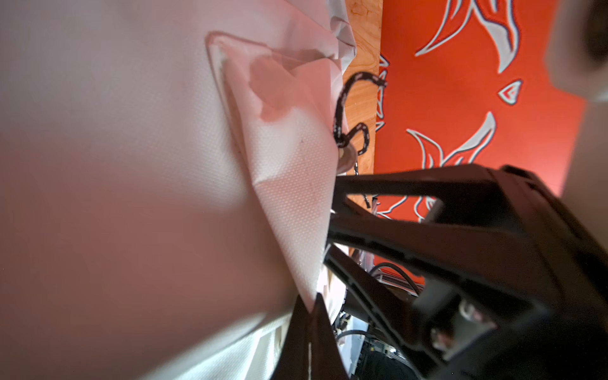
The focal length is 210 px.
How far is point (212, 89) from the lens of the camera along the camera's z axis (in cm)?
7.5

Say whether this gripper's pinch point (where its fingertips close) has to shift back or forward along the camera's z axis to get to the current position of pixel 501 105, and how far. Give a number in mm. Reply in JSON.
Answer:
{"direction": "forward", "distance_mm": 360}

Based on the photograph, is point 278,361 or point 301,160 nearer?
point 278,361

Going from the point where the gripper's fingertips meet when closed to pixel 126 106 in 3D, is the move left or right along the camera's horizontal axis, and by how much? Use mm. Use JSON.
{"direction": "left", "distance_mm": 50}

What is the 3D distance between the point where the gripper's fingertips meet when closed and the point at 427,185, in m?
0.078

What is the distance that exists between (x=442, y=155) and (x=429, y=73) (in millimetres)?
187

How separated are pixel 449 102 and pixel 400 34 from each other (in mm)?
186

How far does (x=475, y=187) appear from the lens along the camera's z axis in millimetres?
100

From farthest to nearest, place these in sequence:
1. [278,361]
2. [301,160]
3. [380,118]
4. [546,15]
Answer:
[380,118] > [546,15] > [301,160] > [278,361]

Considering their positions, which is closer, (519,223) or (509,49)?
(519,223)

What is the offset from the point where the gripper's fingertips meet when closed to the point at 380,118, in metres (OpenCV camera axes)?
(0.196, -0.214, 0.491)

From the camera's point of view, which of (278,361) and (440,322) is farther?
(440,322)

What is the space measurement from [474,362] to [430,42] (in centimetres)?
56.8

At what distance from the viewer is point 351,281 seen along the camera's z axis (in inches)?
4.06

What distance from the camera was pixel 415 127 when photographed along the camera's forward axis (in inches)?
21.67

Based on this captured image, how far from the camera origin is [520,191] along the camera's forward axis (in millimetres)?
95

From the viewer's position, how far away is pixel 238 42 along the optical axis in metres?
0.082

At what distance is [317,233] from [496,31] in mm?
575

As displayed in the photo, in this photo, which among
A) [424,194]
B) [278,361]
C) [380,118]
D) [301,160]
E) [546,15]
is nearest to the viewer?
[278,361]

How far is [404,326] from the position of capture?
9.5 centimetres

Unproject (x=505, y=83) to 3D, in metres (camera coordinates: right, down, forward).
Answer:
(0.405, -0.191, 0.438)

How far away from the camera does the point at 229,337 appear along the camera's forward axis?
3.28 inches

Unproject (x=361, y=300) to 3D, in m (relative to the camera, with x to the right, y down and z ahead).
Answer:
(0.025, 0.053, 0.102)

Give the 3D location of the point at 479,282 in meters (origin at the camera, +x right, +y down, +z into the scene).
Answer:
(0.052, 0.028, 0.065)

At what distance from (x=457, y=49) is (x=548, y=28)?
0.136 m

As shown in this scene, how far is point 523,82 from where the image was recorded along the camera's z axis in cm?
42.5
